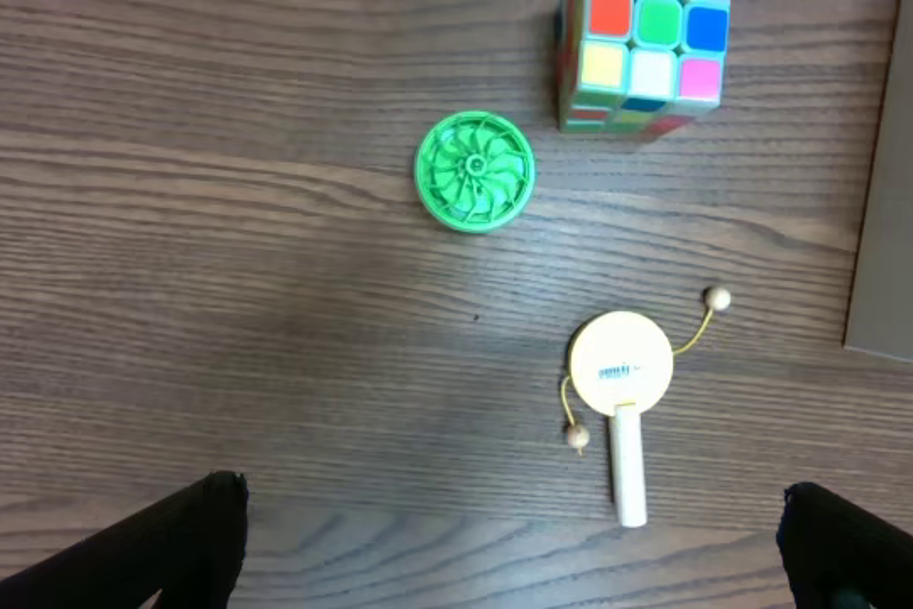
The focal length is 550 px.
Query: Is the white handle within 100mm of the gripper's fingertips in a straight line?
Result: Nope.
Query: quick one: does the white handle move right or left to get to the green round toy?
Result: Left.
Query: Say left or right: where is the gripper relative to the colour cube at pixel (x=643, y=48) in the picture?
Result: Left.
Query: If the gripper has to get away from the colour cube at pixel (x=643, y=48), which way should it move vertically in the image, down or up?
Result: Down.
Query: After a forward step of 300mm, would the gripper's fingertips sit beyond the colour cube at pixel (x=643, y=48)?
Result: Yep.
